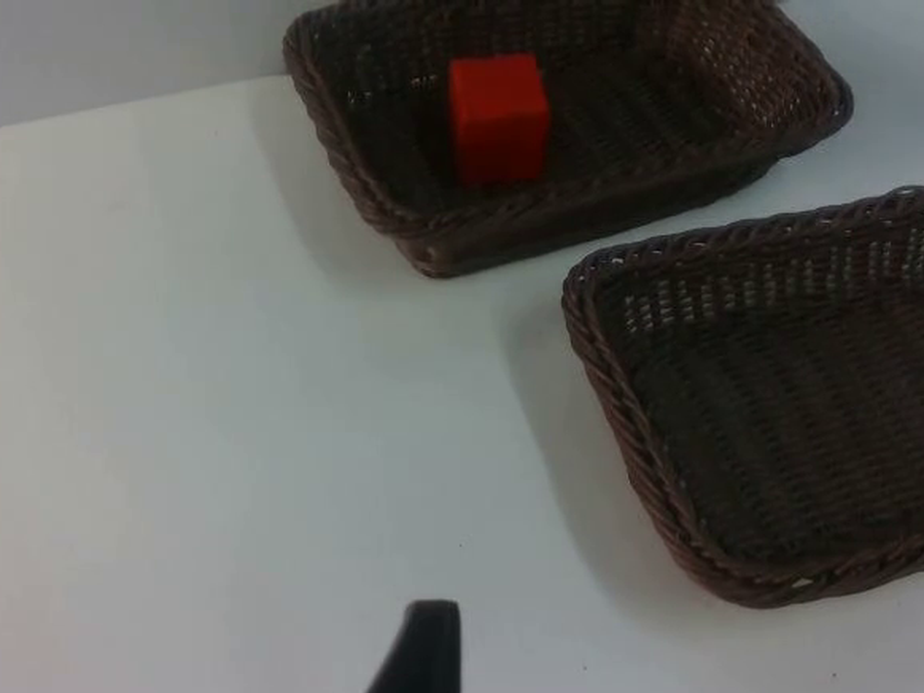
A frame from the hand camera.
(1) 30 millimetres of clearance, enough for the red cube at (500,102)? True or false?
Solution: False
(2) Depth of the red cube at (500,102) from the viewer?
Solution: I'd estimate 534 millimetres.
